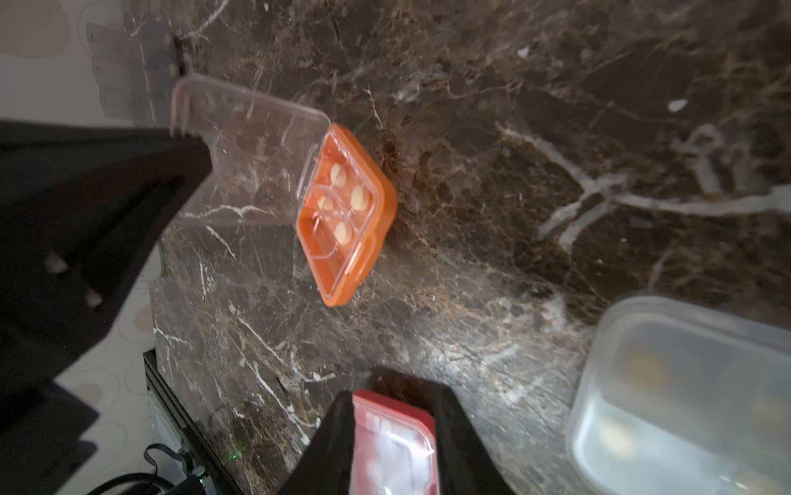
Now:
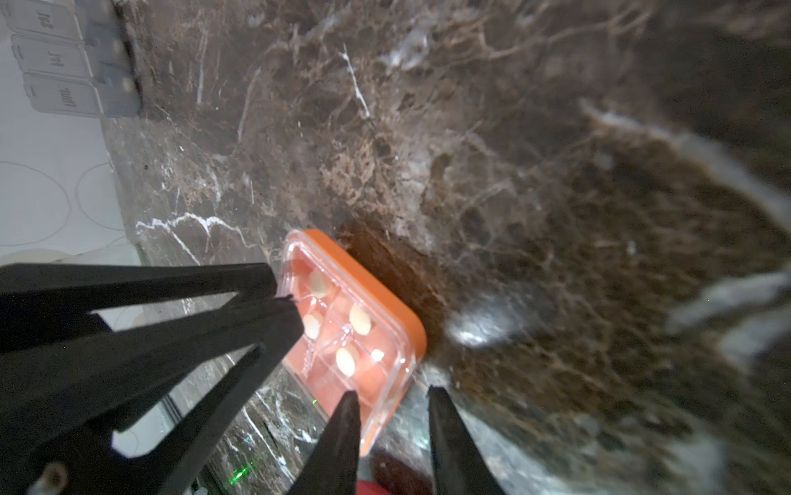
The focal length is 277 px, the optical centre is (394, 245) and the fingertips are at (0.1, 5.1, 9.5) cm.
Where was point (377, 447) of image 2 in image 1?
[376, 364]
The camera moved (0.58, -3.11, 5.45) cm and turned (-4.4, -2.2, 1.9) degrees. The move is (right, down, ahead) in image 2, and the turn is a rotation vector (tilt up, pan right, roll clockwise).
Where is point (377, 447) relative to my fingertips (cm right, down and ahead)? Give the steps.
In image 1: (376, 364)
Lens distortion: small
Without the rotation = (376, 364) rotated by (4.4, 2.2, -1.9) degrees = (391, 340)
Disparity in y = 340 - 447 = -107 px
Pixels from centre = 340 - 245 = 95 px
Depth = (focal length × move down - pixels from centre × move ahead) / disparity = (277 × (-3.11) - 95 × 5.45) / (-107) = (-861.47 - 517.75) / (-107) = -1379.22 / (-107) = 12.9 cm
Right of the camera ≈ -0.8 cm
Down from the camera ≈ 8.8 cm
From the fingertips = (right, down, depth) - fingertips = (-0.8, 8.8, 12.9) - (0.1, 5.1, 9.5) = (-0.9, 3.7, 3.4) cm
Between the fingers? no
